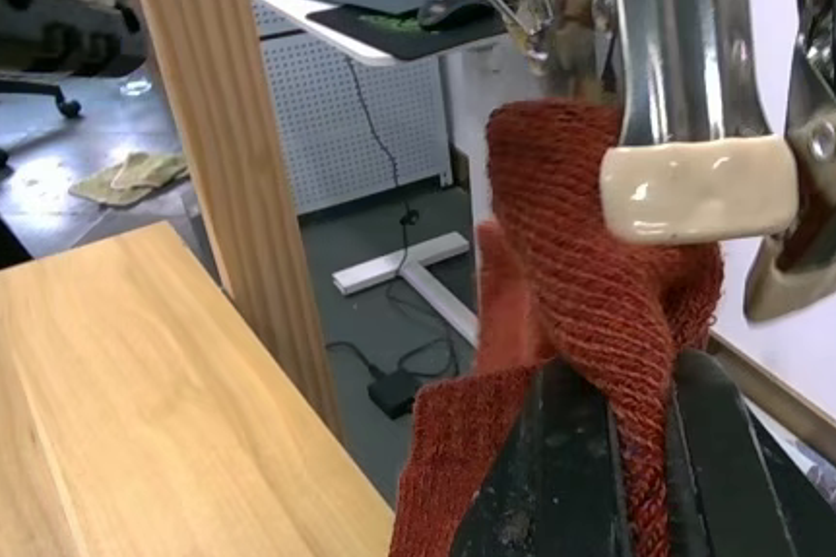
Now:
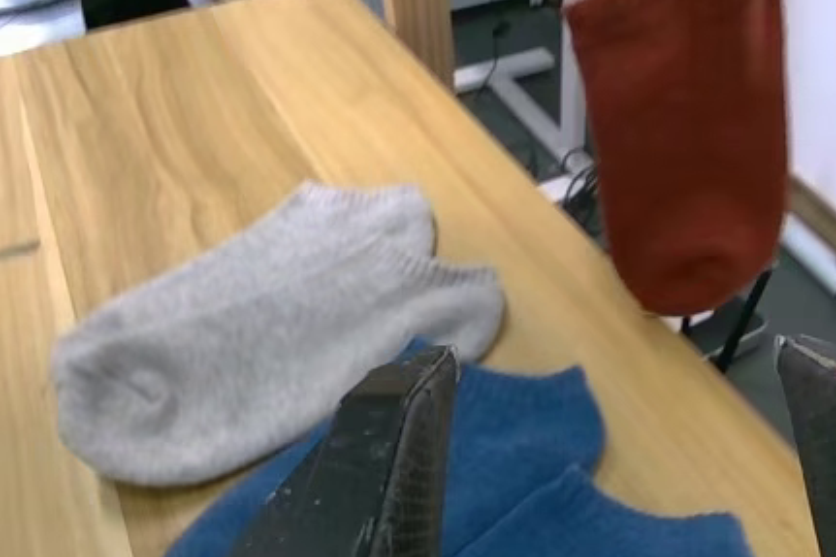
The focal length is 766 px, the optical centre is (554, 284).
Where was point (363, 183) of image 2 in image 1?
out of view
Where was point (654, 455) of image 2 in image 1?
out of view
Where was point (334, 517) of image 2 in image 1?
on the gripper
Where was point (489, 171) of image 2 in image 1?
[350, 526]
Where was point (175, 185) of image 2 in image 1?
out of view
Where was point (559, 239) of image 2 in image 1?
out of view
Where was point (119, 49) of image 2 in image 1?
out of view
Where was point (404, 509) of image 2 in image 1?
on the gripper
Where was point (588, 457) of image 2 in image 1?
out of view
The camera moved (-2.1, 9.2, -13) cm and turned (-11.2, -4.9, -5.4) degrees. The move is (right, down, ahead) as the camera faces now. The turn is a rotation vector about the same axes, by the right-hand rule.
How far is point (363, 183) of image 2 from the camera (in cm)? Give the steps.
Same point in image 1: out of view, so can't triangulate
Depth: about 42.8 cm
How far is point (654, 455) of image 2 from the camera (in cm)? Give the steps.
Same point in image 1: out of view, so can't triangulate
Depth: about 30.8 cm
